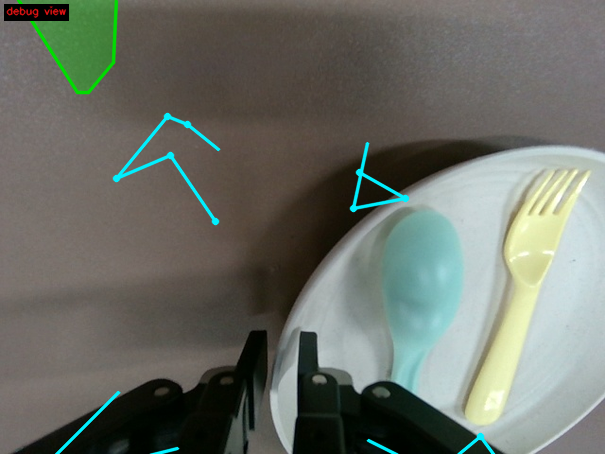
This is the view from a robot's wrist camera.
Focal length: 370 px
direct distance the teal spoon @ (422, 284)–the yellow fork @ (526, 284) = 0.07 m.
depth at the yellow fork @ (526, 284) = 0.18 m.
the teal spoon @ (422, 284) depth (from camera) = 0.15 m.
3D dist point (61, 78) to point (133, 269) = 0.07 m.
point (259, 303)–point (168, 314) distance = 0.04 m.
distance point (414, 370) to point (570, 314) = 0.10 m.
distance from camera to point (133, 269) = 0.14 m.
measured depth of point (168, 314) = 0.15 m.
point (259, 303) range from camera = 0.16 m.
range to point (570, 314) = 0.20 m.
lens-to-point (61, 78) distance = 0.11 m.
